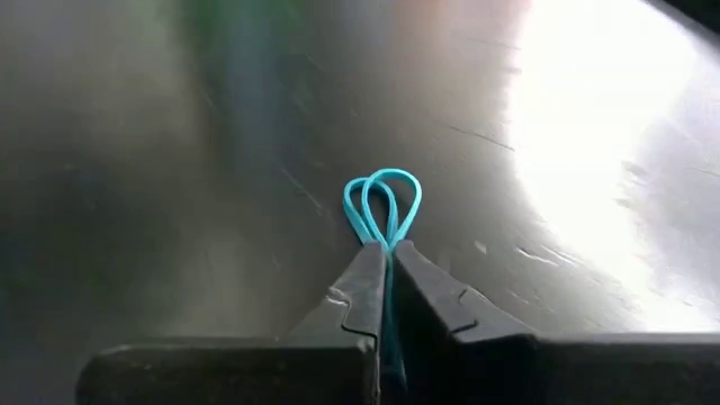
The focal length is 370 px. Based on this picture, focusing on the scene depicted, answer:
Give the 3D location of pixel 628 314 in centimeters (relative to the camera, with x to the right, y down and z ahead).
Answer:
(7.1, 2.9, 9.5)

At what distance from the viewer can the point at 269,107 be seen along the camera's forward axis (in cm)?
11.7

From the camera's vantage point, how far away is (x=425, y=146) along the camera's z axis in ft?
0.387

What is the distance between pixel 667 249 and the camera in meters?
0.110

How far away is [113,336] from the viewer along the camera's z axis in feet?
0.238

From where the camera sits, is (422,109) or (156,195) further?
(422,109)

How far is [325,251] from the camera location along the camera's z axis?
0.299ft

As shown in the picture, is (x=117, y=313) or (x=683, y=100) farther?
(x=683, y=100)

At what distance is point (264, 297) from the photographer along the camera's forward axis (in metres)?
0.082

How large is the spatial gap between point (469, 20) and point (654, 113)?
88 millimetres

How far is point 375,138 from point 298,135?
2.4 cm

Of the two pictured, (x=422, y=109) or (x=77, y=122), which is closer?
(x=77, y=122)

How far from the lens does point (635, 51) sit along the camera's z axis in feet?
0.598

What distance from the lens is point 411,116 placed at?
0.125 meters

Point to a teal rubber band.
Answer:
(383, 205)

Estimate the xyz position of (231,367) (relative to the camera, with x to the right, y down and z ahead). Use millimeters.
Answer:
(-12, 16, 35)

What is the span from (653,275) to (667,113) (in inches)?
3.57

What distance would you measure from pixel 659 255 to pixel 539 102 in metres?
0.067
